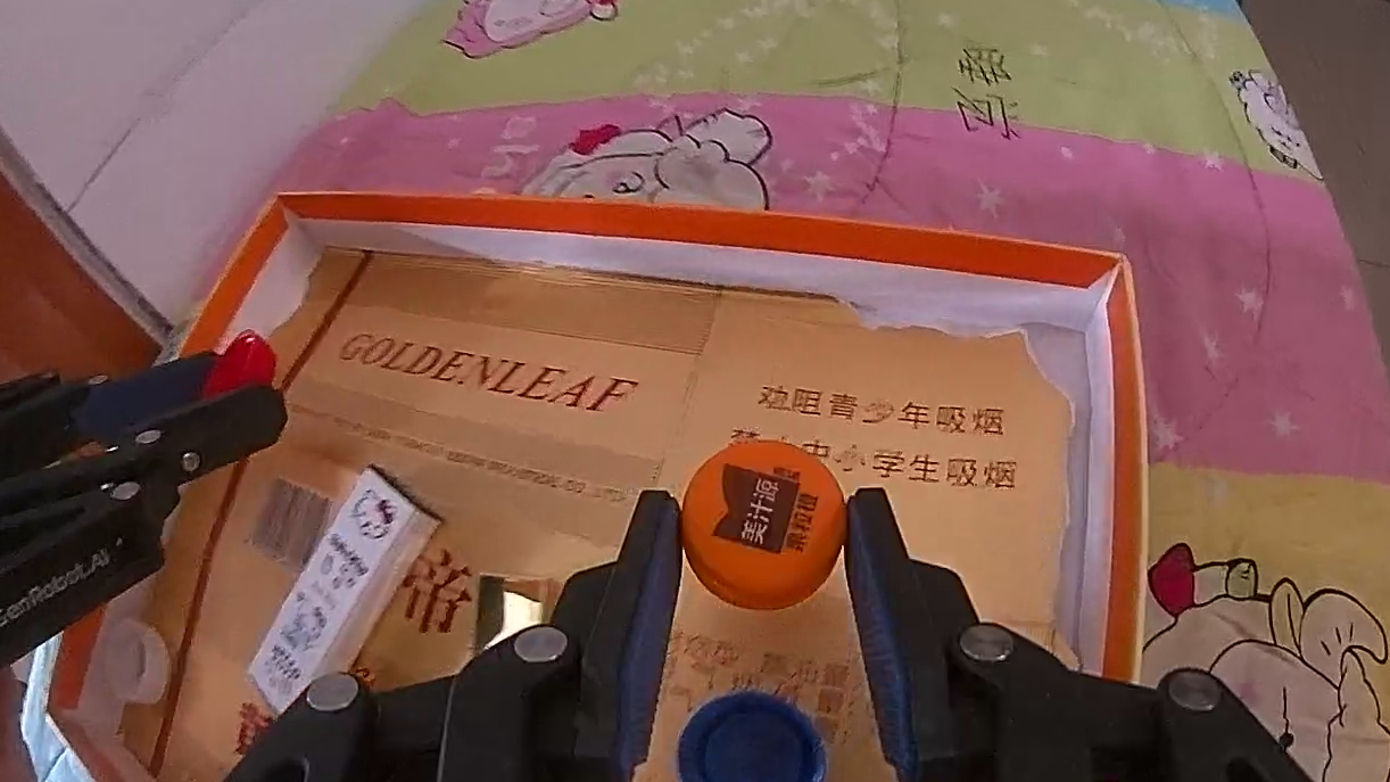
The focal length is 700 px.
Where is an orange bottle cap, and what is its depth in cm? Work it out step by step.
Pixel: (763, 528)
Endpoints: (758, 612), (767, 441)
Size in the image = √((767 - 758)² + (612 - 441)²) = 171 px
Physical size ≈ 3.0 cm
Distance from the camera = focal length × physical size / size in the image = 700 × 3.0 / 171 = 12.3 cm
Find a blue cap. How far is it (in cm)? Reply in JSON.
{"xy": [752, 762], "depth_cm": 12.6}
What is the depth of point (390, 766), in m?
0.062
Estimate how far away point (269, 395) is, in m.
0.161
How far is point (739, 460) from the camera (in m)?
0.121
